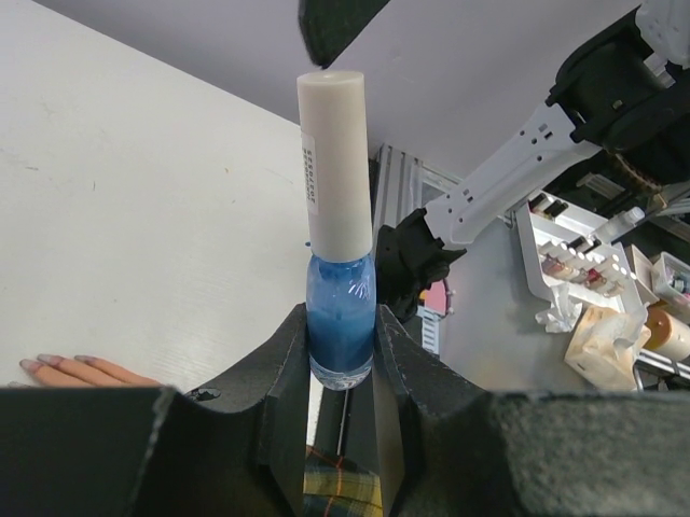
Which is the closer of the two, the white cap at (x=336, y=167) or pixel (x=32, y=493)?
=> Pretty sure it's pixel (x=32, y=493).
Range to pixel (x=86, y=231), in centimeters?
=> About 49.3 centimeters.
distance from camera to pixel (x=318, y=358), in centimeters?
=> The depth is 12.8 centimeters.
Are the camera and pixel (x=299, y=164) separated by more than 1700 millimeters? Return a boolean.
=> False
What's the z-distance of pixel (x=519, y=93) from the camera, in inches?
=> Roughly 28.3 inches.
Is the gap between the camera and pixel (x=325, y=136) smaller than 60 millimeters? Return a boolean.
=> False
